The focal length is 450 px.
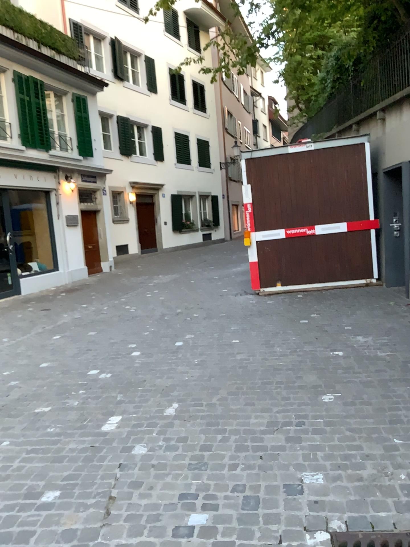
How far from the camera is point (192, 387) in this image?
381cm

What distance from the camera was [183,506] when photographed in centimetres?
219

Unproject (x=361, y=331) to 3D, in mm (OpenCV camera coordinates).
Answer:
(1689, 685, 4898)

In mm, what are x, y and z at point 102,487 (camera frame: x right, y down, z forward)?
(-539, 1164, 2412)

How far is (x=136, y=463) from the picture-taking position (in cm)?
262

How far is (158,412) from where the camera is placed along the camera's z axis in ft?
10.9

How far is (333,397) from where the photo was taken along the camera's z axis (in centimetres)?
329

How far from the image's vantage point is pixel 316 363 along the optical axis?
4090mm

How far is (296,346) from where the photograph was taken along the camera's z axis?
4.68 metres

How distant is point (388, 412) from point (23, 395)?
2981 millimetres

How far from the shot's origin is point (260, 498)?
2211mm

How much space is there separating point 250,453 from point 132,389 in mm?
1545

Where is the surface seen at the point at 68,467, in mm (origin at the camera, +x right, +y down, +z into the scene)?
(-789, 1164, 2643)

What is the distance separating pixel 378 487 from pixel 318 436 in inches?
21.6

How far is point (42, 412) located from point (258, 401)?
1.68 meters

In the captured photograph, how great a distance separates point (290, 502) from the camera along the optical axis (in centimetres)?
216
